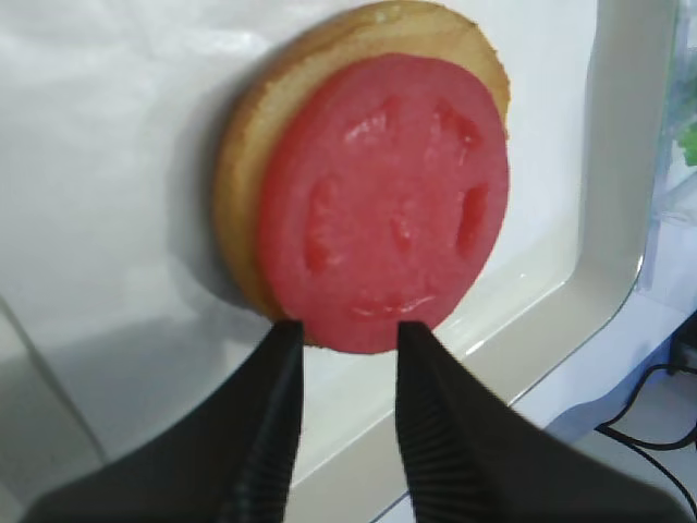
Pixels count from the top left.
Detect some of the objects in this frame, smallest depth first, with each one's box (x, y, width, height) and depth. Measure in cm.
white tray: [0, 0, 676, 523]; 12.5 cm
round brown bun: [213, 0, 297, 320]; 13.4 cm
red tomato slice: [257, 54, 252, 299]; 13.5 cm

